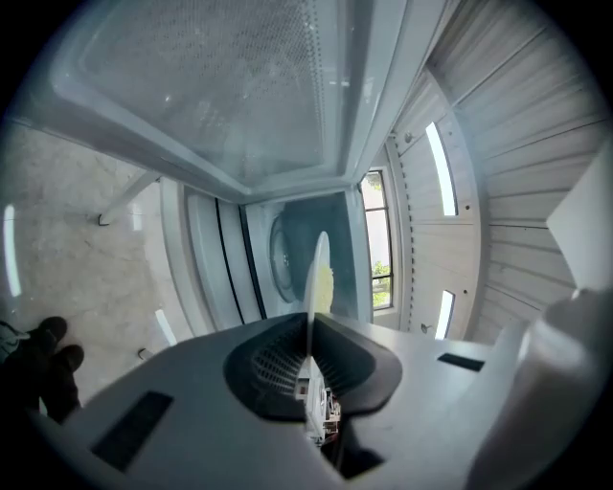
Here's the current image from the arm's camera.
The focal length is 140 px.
### How far off is the point at (419, 275) from whoever took this picture? Write numbers in words.
two hundred forty centimetres

### What distance is the point at (182, 250) from the camera at? Write numbers in words.
seventeen centimetres

### Range to the point at (238, 292)? Write numbers in words.
twenty-four centimetres

### Give me the range from the camera to the point at (390, 147). Write numbers in words.
two hundred thirty-seven centimetres

